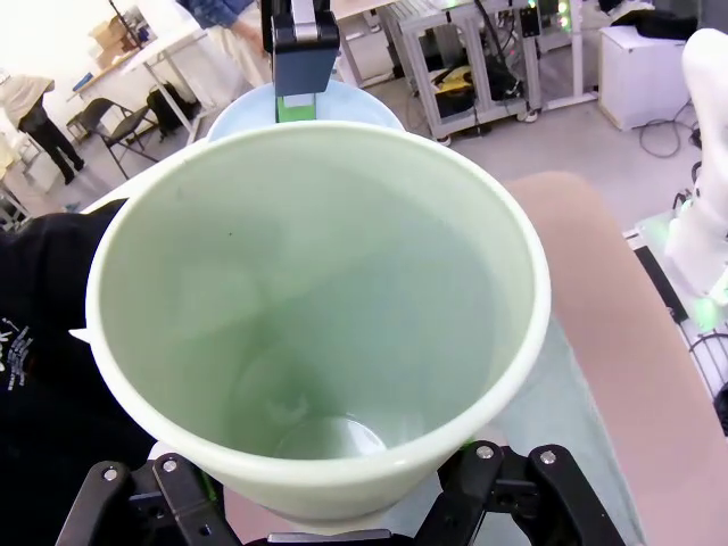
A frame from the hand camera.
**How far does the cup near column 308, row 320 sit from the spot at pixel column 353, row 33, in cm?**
The distance is about 387.4 cm.

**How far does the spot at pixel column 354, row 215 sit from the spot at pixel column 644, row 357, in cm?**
The distance is about 43.2 cm.

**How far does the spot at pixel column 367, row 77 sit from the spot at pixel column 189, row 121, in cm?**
The distance is about 167.3 cm.

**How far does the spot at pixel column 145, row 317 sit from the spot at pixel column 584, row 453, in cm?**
The distance is about 41.2 cm.

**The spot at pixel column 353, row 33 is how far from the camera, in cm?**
That's 329.6 cm.

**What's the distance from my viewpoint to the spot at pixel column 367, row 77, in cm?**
I'd estimate 268.5 cm.

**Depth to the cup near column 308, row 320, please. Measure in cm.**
About 16.1 cm from the camera.

